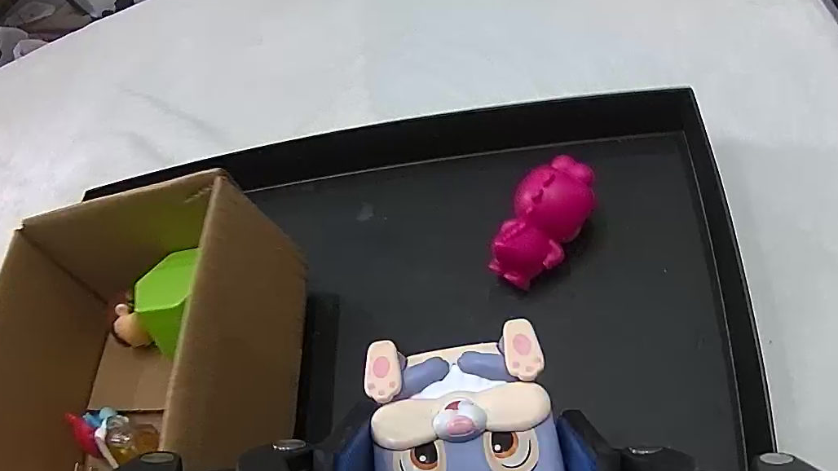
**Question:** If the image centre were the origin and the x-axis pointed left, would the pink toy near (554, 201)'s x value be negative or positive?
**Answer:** Negative.

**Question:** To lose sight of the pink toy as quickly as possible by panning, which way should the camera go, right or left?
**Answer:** Left.

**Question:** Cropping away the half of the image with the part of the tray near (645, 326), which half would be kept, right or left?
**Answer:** Left.

